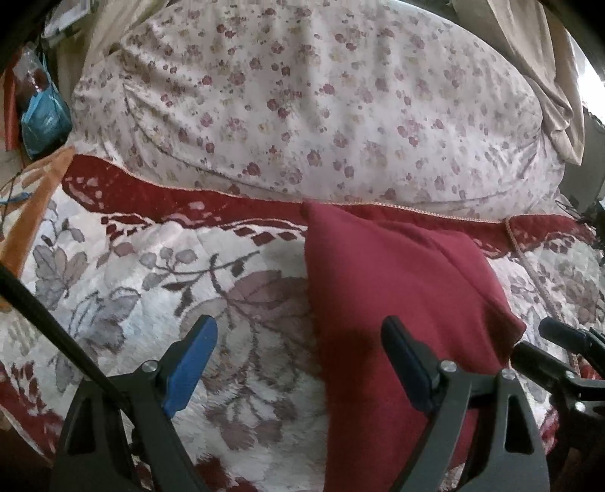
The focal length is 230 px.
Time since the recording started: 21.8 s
<question>How far off is the point at (198, 155) from whoever took this picture? Answer in centimetres.</question>
<answer>38.9 cm.</answer>
<question>Tell me the distance from the viewpoint to the point at (275, 390). Answer in centimetres.</question>
<answer>15.5 cm.</answer>
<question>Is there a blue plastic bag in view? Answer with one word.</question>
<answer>Yes</answer>
<question>Checking: how far is the point at (254, 326) from the dark red small garment at pixel (397, 303)? Answer in centimetres.</question>
<answer>12.2 cm.</answer>
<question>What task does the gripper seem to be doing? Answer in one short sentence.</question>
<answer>It seems to be handling or folding a piece of cloth on a bed or couch.</answer>
<question>The dark red small garment at pixel (397, 303) is it farther from camera than the point at (377, 70)? (Y/N)</question>
<answer>N.</answer>
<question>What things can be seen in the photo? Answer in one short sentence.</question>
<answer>There is a dark red cloth, a floral blanket, a flower-print cover, beige drapes, a blue bag and black gripper fingers.</answer>
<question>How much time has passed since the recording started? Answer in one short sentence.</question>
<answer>21.8 seconds have passed since the recording started.</answer>
